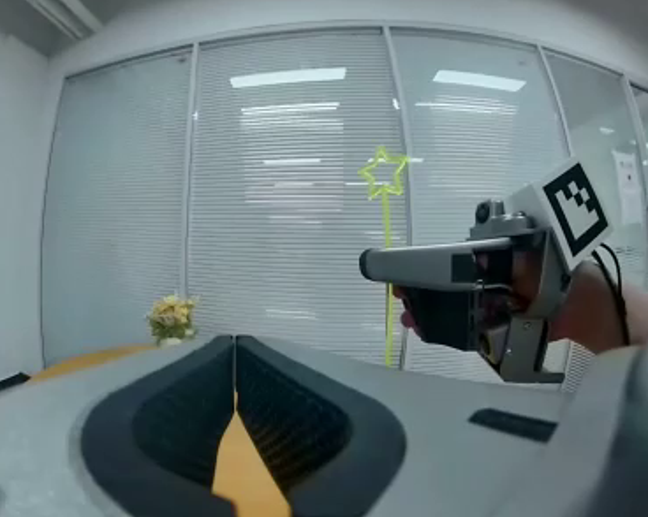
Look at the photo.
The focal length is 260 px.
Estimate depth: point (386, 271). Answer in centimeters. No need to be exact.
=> 21 centimeters.
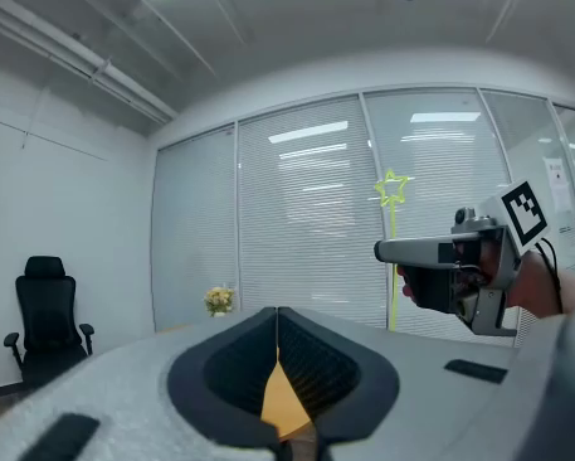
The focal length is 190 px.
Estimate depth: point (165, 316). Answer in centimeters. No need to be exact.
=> 168 centimeters.
